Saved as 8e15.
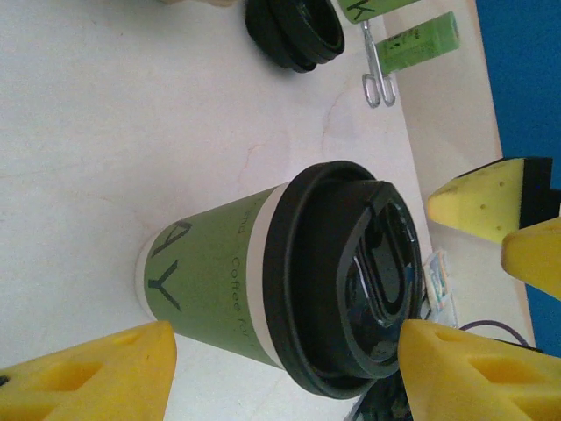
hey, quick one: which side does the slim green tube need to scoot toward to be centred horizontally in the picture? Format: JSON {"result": "left"}
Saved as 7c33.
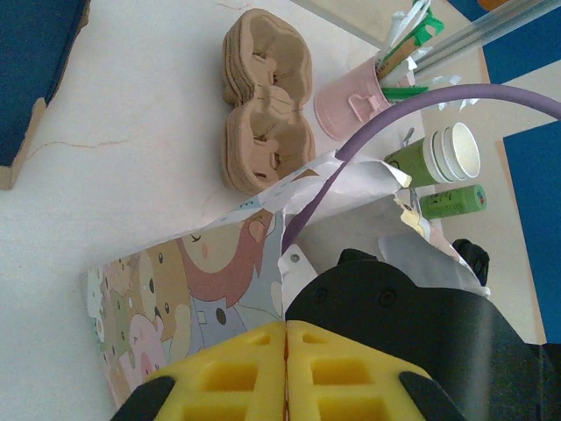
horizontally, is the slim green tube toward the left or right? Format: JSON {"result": "right"}
